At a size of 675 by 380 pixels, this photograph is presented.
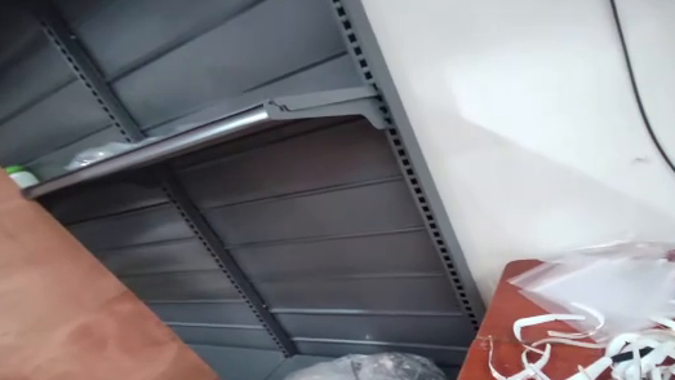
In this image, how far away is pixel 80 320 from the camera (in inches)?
37.21

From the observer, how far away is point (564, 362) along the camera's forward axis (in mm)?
462

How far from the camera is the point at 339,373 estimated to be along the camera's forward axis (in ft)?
3.564

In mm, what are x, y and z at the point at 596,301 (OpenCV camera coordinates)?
(393, 222, 559)

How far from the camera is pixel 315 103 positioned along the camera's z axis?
61.6cm

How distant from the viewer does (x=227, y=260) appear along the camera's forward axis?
4.161 feet

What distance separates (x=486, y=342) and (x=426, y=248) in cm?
32.0

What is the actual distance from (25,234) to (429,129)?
86.3 centimetres

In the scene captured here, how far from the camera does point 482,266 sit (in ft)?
2.821

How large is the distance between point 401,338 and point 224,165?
77.2 centimetres

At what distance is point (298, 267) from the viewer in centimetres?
115.3

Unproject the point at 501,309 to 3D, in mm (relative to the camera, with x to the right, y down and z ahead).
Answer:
(273, 263, 629)

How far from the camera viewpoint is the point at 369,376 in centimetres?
101.7

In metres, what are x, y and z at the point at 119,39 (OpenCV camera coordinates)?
(-0.462, -0.420, 1.001)

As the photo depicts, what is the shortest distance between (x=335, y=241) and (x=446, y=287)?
0.308m

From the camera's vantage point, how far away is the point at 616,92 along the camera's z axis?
1.967 ft
